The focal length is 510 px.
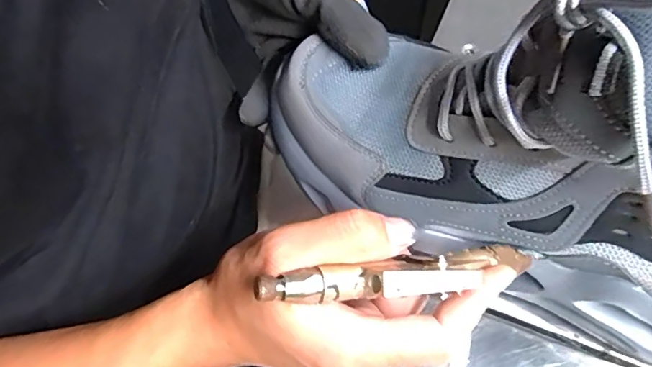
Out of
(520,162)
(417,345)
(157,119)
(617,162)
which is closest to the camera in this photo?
(617,162)

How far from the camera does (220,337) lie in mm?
224

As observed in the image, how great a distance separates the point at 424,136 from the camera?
0.250m

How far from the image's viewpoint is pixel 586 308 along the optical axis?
260 millimetres

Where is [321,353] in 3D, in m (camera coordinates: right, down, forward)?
(-0.002, 0.066, 0.198)

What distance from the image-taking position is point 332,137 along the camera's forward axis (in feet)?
0.895

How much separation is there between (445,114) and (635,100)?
9.2 centimetres

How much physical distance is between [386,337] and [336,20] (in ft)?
0.549

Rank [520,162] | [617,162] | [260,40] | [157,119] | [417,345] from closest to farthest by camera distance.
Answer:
[617,162] → [417,345] → [520,162] → [157,119] → [260,40]

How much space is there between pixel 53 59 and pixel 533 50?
190 mm

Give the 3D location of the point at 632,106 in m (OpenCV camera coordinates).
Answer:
(0.095, -0.024, 0.158)

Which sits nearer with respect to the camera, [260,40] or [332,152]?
[332,152]

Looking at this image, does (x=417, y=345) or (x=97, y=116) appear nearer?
(x=417, y=345)

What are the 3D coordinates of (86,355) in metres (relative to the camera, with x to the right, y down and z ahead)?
(-0.107, 0.077, 0.227)

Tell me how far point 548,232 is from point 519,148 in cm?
4.4

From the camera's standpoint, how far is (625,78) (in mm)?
158

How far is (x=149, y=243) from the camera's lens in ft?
0.980

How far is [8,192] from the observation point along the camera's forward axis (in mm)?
198

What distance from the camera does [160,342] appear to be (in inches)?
8.84

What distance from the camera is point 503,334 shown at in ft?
0.921

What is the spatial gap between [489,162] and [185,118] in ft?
0.555

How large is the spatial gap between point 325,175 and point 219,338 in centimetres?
10.8

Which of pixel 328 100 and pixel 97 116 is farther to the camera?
pixel 328 100
